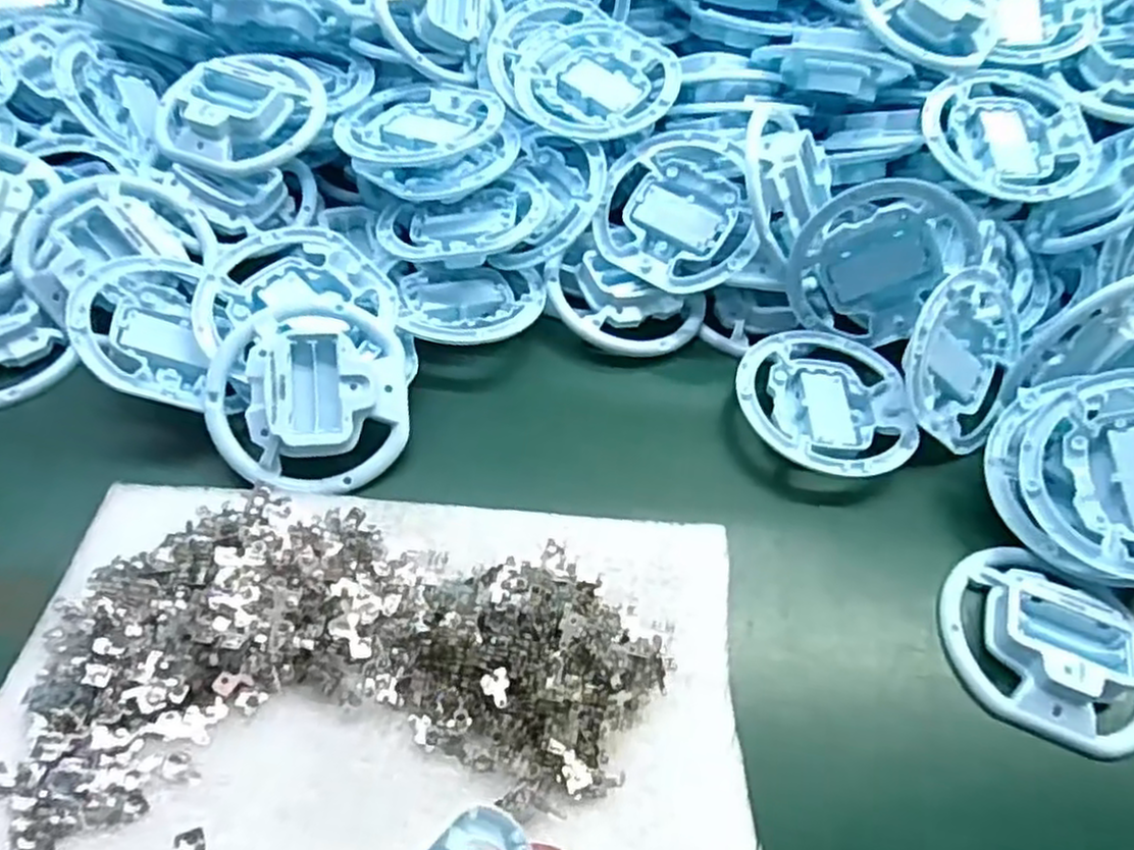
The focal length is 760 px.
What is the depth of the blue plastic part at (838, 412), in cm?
44.4
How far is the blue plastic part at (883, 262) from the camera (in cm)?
44.6
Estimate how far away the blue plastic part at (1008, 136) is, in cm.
48.0
